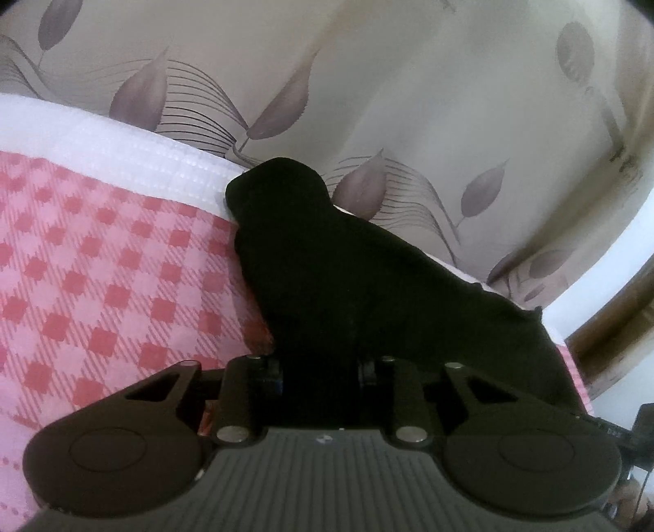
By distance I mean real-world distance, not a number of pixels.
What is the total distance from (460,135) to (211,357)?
10.91 inches

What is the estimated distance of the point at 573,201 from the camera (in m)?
0.325

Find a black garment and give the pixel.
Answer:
[348,266]

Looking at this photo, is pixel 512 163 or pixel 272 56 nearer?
pixel 272 56

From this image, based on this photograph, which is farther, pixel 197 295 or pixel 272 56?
pixel 272 56

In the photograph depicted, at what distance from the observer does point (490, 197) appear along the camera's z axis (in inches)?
12.32

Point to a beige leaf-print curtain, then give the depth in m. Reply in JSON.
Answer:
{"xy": [409, 82], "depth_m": 0.208}

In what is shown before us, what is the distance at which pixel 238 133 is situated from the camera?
22.5 cm

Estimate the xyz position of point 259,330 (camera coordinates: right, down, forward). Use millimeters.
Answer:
(-34, 29, 165)

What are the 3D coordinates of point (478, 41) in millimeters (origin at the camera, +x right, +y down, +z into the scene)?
(131, -197, 176)

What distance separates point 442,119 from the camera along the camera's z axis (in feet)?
0.777

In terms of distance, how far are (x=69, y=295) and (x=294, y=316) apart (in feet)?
0.361

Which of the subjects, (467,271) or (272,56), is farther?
(467,271)

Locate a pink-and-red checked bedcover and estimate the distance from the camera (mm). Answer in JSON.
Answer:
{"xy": [102, 287], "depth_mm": 121}

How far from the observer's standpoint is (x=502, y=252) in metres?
0.388

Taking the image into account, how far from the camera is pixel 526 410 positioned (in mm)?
60

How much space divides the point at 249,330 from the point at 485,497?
5.54 inches

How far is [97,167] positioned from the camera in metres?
0.153

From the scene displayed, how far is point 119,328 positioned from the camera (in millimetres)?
117

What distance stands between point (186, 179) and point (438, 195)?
0.810ft
